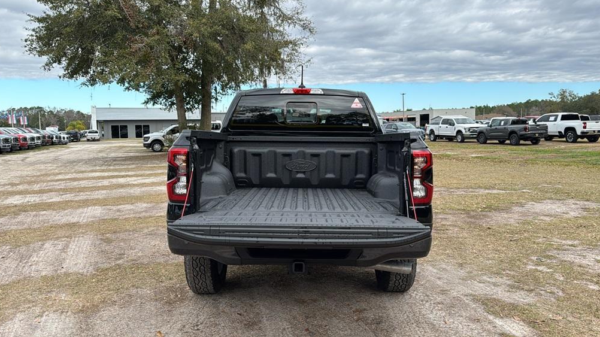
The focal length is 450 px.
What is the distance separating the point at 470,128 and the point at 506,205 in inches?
998

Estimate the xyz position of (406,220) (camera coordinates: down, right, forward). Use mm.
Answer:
(389, 794, 3382)

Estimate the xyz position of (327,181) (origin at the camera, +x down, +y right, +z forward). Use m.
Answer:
(0.13, 0.29, 4.63)

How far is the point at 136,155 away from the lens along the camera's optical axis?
80.5ft

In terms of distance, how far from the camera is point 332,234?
10.2 ft

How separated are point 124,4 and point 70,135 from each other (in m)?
43.7

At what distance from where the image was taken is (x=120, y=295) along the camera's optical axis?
13.5 feet

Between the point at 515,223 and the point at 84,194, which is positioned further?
the point at 84,194

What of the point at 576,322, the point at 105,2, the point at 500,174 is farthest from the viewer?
the point at 105,2

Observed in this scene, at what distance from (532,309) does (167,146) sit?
80.9 feet

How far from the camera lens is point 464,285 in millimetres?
4335

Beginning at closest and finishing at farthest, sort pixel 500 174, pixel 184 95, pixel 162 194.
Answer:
pixel 162 194, pixel 500 174, pixel 184 95

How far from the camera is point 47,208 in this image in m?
8.64

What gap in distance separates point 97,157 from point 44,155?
4.49 m

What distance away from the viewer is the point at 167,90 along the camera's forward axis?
22.6m

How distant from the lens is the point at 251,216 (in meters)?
3.36

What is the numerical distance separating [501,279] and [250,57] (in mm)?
17780

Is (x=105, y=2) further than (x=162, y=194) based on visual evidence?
Yes

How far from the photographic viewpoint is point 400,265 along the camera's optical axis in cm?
362

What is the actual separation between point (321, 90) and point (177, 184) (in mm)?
2032

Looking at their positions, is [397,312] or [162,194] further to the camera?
[162,194]

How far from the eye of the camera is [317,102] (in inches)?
197

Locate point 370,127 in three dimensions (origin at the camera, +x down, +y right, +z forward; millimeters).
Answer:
(-453, 771, 4956)
